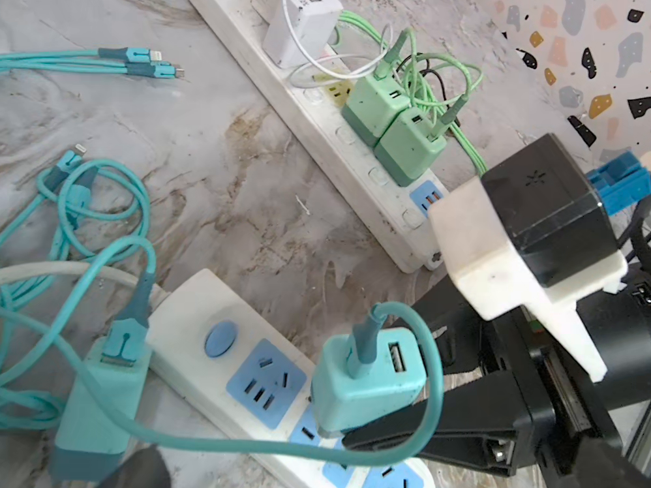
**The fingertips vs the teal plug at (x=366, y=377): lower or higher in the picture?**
lower

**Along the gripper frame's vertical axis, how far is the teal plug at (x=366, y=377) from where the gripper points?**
down: 3.9 cm

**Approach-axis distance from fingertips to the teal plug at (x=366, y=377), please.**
~6.2 cm

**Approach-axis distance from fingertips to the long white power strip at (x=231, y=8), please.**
~33.3 cm

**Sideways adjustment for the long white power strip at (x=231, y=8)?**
left: 11.9 cm

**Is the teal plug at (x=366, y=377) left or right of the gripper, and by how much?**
left: 0.4 cm

